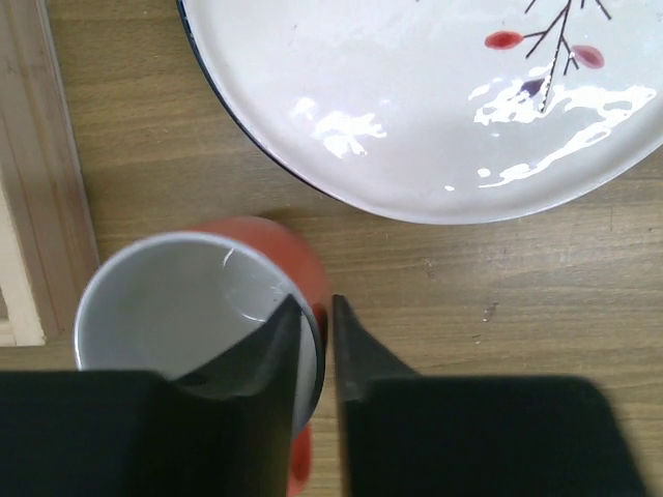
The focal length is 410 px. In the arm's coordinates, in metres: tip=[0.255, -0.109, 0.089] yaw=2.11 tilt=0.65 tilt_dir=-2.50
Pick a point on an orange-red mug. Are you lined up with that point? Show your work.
Orange-red mug: at (176, 311)
Spot straight below the gripper: (316, 304)
Error right in the picture ≈ -0.063 m
Error up in the picture ≈ -0.012 m
Picture right, in the arm's axes = (cos(yaw), sin(yaw)) = (cos(2.11), sin(2.11)) = (-0.513, 0.858)
Picture up, in the arm's axes = (-sin(yaw), cos(yaw)) = (-0.858, -0.513)
Move = error right × picture right + error up × picture up = -0.063 × (-0.513, 0.858) + (-0.012) × (-0.858, -0.513) = (0.043, -0.048) m
Goal = tip + move = (0.255, -0.109) + (0.043, -0.048) = (0.298, -0.157) m
Length of the move = √(0.043² + (-0.048)²) = 0.064 m
Lined up (within 0.02 m)? 0.064 ≥ 0.02, so no
